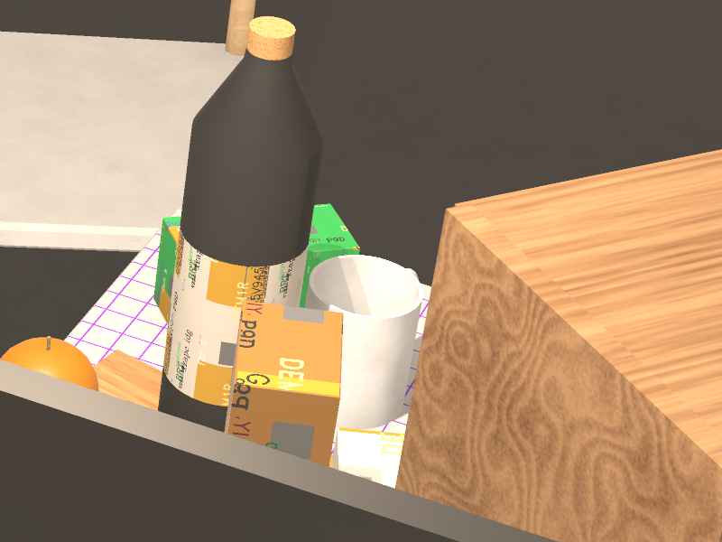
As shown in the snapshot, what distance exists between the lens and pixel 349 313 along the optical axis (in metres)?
1.855

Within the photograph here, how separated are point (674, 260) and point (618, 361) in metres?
0.124

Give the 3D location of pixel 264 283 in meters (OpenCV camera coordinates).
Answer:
(-0.064, 0.008, 1.785)

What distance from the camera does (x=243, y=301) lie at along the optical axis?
170.5 cm

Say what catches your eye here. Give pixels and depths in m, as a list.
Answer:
- mug (370,332): 1.860 m

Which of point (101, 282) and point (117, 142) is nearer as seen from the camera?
point (117, 142)

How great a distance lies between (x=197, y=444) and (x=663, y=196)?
0.629 meters

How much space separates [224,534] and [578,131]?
2.947 metres

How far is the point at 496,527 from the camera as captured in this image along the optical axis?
3.536 ft

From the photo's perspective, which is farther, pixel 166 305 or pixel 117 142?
pixel 117 142

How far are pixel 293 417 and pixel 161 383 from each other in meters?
0.250

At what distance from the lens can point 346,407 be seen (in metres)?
1.894

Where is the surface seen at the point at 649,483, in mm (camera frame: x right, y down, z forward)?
(160, 118, 1483)

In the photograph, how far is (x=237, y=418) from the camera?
164.1cm

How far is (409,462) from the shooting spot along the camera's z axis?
1.702 meters

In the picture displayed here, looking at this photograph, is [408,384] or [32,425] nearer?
[32,425]

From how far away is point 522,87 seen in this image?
4.105m

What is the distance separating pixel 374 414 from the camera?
190.1cm
